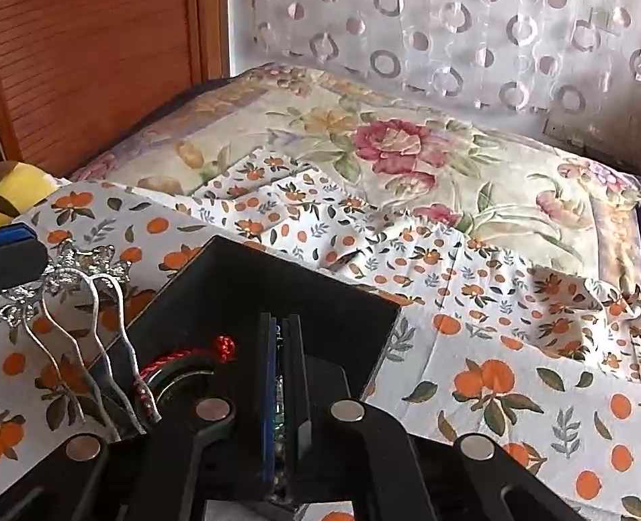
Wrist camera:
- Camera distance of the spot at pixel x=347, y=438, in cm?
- 7.8 centimetres
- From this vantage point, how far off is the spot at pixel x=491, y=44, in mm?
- 1593 millimetres
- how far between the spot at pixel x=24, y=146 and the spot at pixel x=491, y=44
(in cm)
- 184.8 centimetres
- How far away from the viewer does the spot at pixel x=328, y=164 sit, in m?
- 0.965 metres
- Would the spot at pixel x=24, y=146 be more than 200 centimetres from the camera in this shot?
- no
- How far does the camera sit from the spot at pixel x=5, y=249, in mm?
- 117 millimetres
